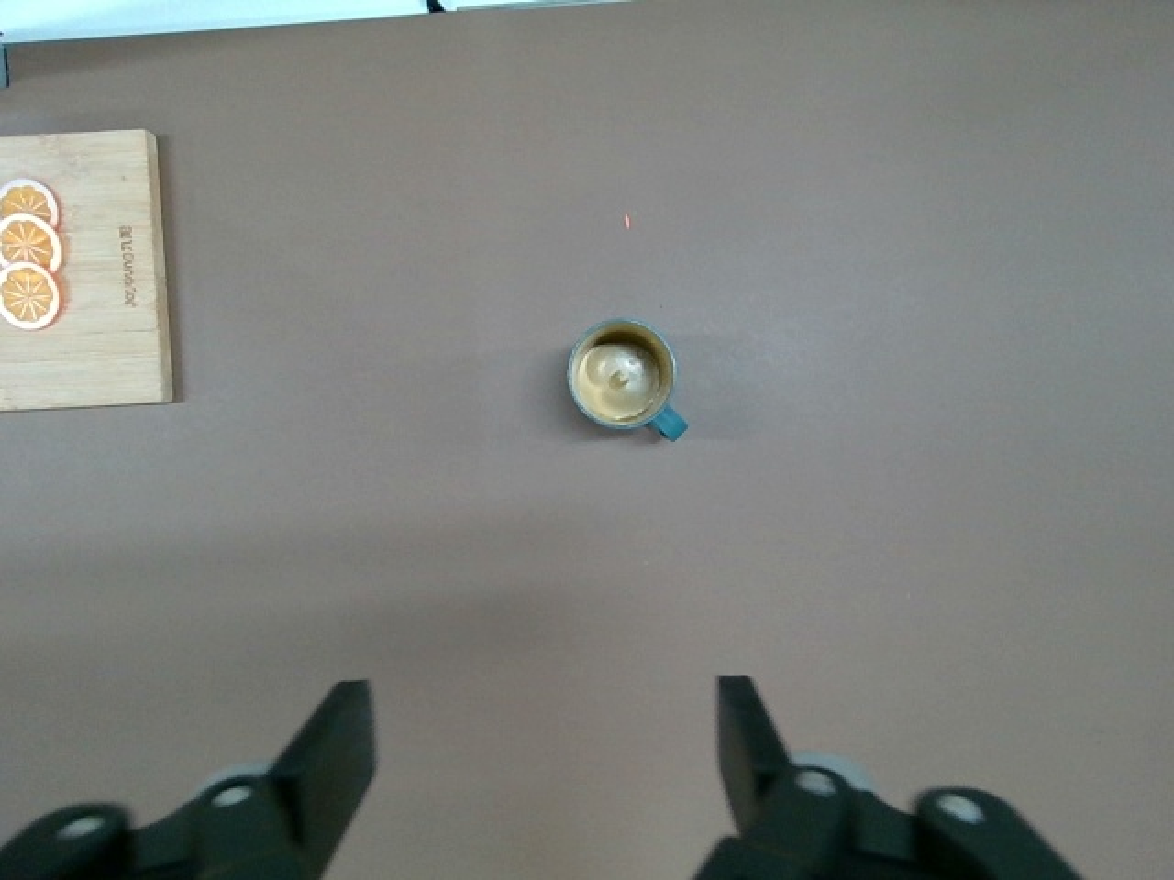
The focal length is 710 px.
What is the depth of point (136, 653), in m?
0.640
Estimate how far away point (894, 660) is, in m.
0.625
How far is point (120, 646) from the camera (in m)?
0.640
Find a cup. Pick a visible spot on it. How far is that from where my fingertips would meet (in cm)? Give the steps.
Where the fingertips would meet: pixel (544, 701), depth ≈ 16.4 cm
Cup: pixel (620, 371), depth ≈ 61.3 cm
Forward = object depth − fingertip depth = 61.3 − 16.4 = 44.9 cm
Right of the fingertips ≈ 3.6 cm
Down from the fingertips ≈ -12.2 cm
Distance = √(forward² + right² + down²) = √(44.9² + 3.6² + (-12.2)²) = 46.7 cm
